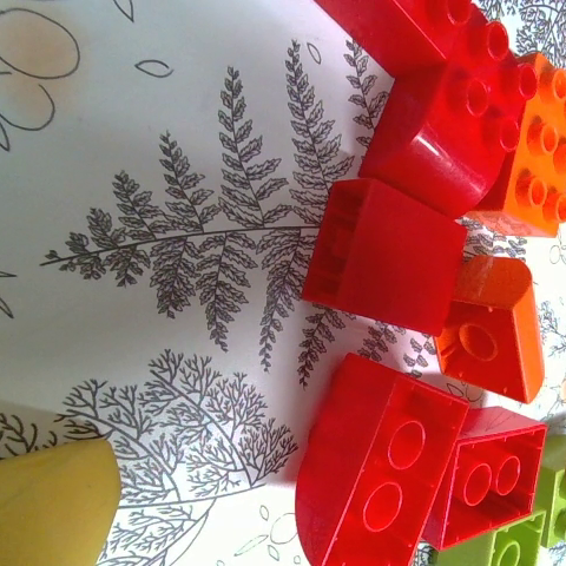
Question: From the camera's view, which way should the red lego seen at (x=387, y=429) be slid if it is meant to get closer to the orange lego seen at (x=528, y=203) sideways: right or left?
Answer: Right.

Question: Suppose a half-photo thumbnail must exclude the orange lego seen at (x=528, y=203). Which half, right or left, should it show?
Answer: Left.

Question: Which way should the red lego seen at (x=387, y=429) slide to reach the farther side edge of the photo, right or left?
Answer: Left.

